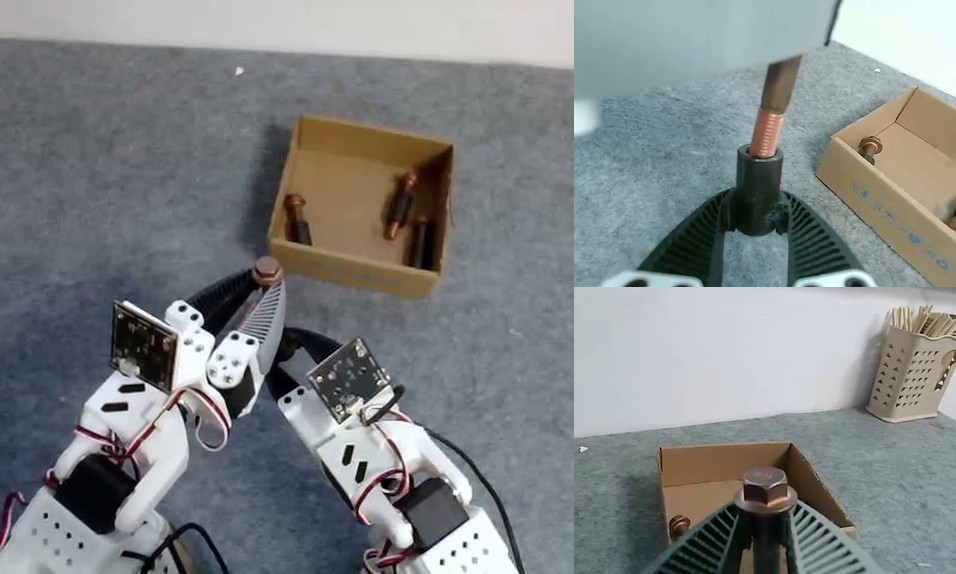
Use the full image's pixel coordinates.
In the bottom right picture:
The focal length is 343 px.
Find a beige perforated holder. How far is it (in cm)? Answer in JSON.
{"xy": [915, 369], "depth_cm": 58.1}
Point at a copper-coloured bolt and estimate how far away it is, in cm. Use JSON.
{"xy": [765, 486], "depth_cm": 11.7}
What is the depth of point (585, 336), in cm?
39.6
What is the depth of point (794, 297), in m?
0.498
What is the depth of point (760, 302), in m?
0.478
